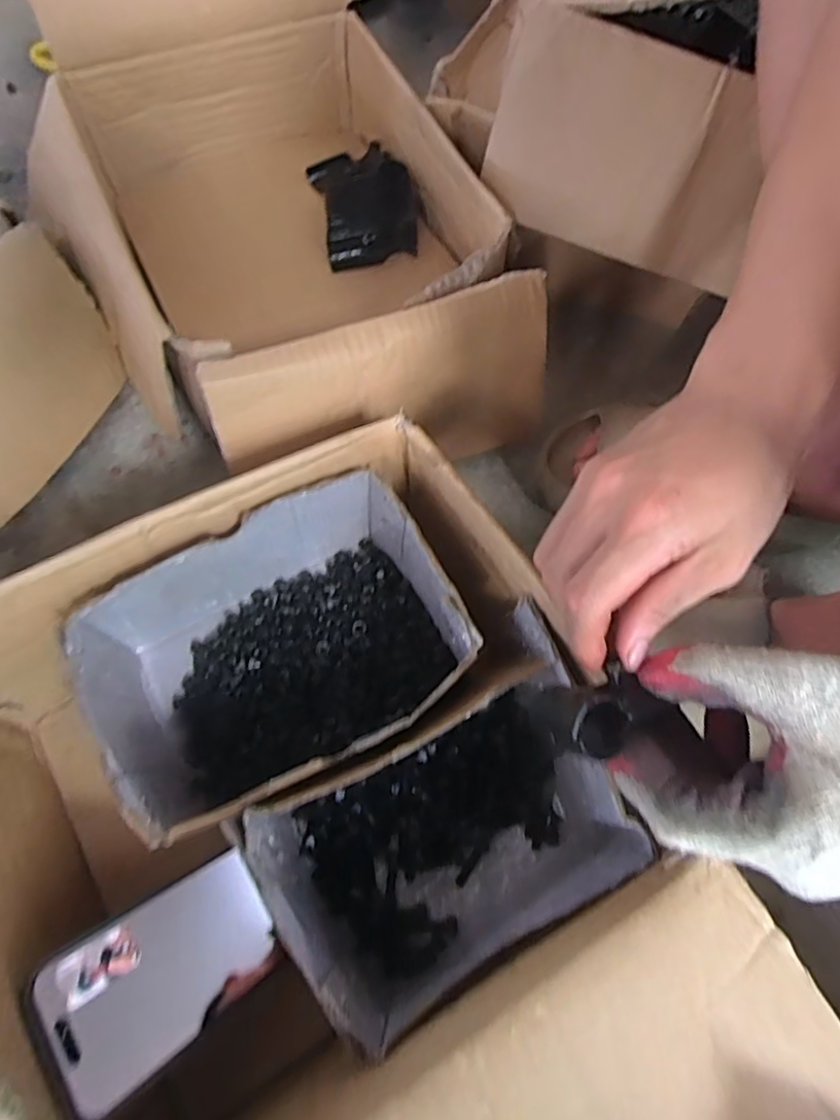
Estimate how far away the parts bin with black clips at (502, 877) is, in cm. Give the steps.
Edge pixels: (262, 898), (572, 675)
Actual size: about 22.4 cm
Apparent size = sqrt((572 - 262)^2 + (898 - 675)^2) = 382 px
Focal length: about 600 px
Distance from the camera = focal length * actual size / apparent size = 600 * 22.4 / 382 = 35.2 cm
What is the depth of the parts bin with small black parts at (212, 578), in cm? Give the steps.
Edge pixels: (96, 743), (439, 562)
Actual size: about 24.8 cm
Apparent size = sqrt((439 - 96)^2 + (743 - 562)^2) = 388 px
Distance from the camera = focal length * actual size / apparent size = 600 * 24.8 / 388 = 38.4 cm
